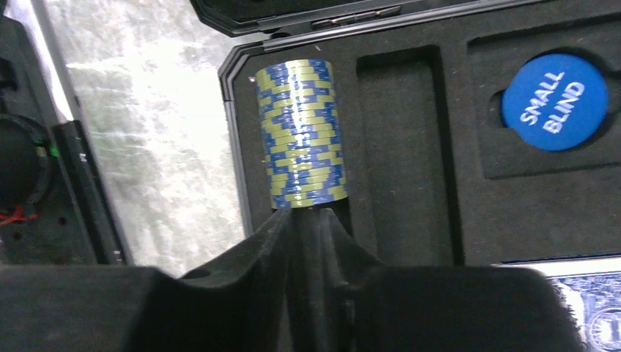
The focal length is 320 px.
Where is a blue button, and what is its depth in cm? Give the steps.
Position in the image: (555, 98)
Endpoints: (528, 143), (585, 61)
Apparent size = √((585 - 528)² + (143 - 61)²) = 100 px
Physical size ≈ 4.7 cm
Depth = focal length × physical size / apparent size = 320 × 4.7 / 100 = 15.0 cm
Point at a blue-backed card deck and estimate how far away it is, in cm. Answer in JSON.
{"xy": [585, 278], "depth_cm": 14.1}
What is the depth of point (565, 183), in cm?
14.5
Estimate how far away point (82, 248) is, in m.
0.229
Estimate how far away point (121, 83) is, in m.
0.226
